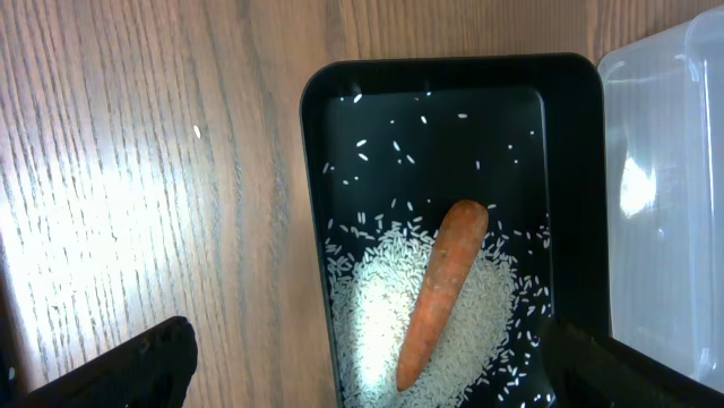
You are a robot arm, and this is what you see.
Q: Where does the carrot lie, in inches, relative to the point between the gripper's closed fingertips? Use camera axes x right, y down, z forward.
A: (2.4, -0.8, 5.0)
